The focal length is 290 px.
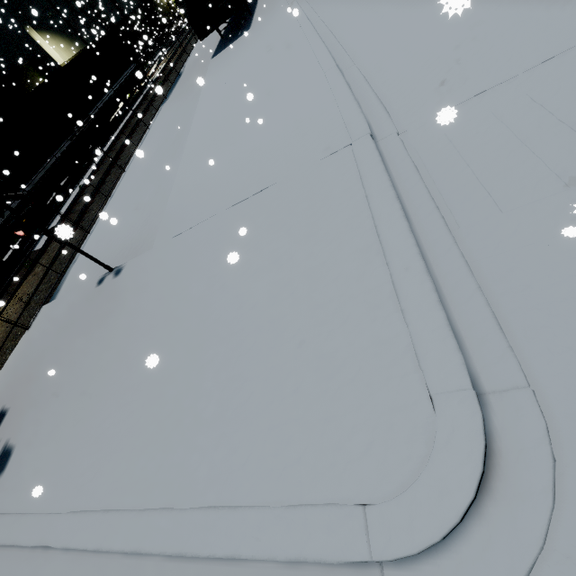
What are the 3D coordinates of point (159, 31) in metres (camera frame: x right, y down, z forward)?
(-21.07, -42.21, 47.31)

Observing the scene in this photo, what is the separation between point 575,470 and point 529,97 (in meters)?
4.51

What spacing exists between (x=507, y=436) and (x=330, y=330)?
1.72 m

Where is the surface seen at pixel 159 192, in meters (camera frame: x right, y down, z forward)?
(-4.46, -3.33, 10.01)

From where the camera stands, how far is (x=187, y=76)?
19641 mm

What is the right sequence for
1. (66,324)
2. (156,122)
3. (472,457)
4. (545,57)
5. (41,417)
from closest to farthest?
1. (472,457)
2. (545,57)
3. (41,417)
4. (66,324)
5. (156,122)

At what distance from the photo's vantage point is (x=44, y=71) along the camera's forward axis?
28.1m

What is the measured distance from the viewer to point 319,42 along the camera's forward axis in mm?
8531

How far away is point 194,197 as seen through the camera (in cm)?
723

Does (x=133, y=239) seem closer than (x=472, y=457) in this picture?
No

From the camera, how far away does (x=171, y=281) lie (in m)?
5.64

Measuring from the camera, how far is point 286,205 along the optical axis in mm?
5016

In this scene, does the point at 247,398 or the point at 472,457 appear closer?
the point at 472,457

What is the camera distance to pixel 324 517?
92.7 inches

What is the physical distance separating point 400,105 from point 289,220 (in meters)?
3.10

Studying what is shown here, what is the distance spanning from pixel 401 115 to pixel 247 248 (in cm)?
364

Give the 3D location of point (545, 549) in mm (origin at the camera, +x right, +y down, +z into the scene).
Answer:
(1697, 1721, 1896)

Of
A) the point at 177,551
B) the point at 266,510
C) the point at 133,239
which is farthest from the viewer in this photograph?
the point at 133,239

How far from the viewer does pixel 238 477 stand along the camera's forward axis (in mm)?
2912

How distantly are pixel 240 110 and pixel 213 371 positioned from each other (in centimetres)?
846

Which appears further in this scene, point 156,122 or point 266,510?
point 156,122

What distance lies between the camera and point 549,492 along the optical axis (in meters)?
1.97

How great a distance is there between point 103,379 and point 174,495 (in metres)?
2.82
